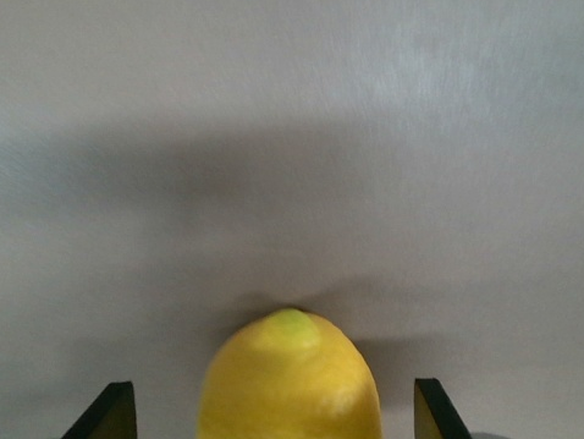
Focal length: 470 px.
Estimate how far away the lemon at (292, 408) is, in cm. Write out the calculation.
Real size ≈ 5.5 cm
Edge pixels: (200, 408), (379, 408)
Apparent size = 379 − 200 = 179 px
Depth = focal length × real size / apparent size = 470 × 5.5 / 179 = 14.4 cm
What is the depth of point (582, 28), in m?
0.158
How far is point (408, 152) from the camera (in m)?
0.167
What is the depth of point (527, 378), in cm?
18.4
